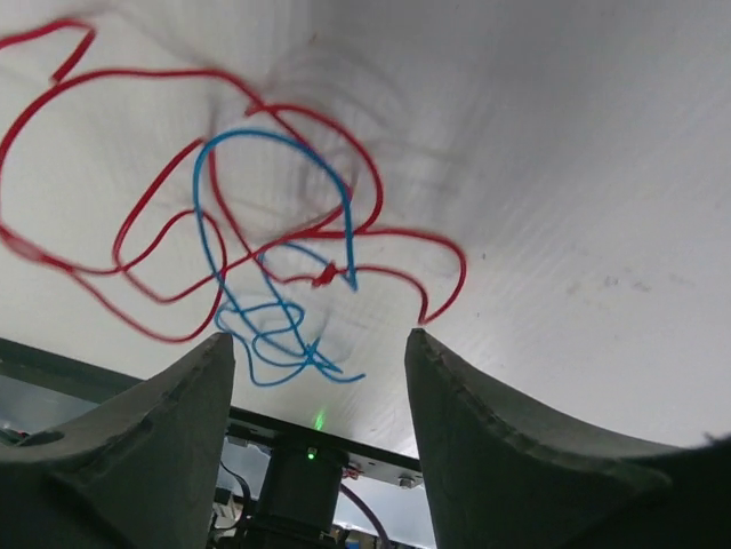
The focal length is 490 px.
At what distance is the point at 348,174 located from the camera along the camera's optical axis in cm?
14.5

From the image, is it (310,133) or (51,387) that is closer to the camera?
(310,133)

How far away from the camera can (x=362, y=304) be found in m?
0.205

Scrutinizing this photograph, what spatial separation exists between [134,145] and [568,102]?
4.90 inches

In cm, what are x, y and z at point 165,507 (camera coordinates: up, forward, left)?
(-3.9, 8.0, 3.4)

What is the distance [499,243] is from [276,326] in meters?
0.123

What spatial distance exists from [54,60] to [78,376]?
1.147 feet

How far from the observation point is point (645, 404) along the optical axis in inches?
9.00

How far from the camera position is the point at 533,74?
0.110 metres

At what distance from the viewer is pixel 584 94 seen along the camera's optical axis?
112 mm

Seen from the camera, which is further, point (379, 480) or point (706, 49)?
point (379, 480)

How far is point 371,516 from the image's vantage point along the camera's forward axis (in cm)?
45.9

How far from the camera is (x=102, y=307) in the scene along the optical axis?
26.3 cm

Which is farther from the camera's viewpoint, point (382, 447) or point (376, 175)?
point (382, 447)

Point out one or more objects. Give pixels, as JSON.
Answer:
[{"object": "blue cable", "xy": [264, 262]}]

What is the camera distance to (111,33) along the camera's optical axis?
0.118 meters

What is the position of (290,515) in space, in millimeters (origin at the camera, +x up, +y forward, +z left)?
(-187, 375, 59)

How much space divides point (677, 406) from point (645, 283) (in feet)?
0.314
